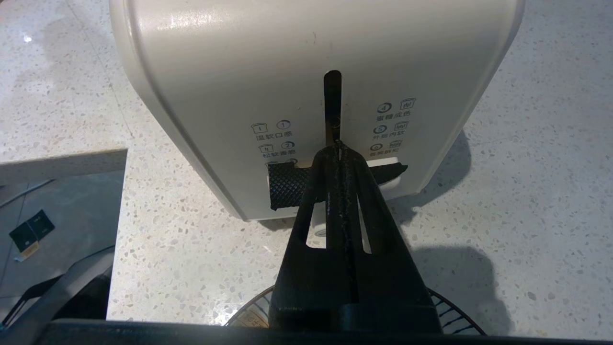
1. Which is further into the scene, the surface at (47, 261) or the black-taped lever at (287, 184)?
the surface at (47, 261)
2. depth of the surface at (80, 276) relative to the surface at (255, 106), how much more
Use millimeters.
around 744 mm
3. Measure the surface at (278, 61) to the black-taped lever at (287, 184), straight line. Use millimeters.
around 62 mm
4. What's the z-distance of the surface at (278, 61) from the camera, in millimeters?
around 91 mm
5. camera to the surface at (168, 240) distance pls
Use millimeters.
around 233 mm
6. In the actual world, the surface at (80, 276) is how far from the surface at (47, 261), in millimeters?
around 350 mm
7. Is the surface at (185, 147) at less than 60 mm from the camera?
nope
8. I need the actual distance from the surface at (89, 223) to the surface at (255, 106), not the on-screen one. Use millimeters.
around 1289 mm
